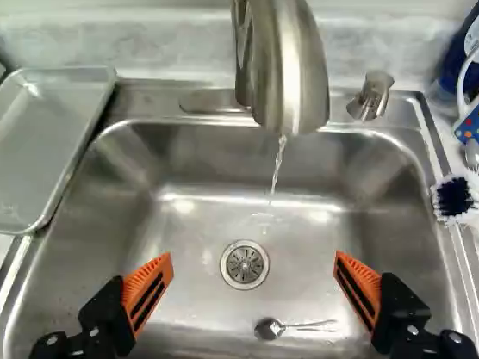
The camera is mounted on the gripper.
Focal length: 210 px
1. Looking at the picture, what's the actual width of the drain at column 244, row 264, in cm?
About 11.5 cm
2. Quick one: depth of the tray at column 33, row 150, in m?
About 0.340 m
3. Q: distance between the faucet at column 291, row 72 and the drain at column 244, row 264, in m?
About 0.416 m
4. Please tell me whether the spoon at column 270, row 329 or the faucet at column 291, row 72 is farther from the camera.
The spoon
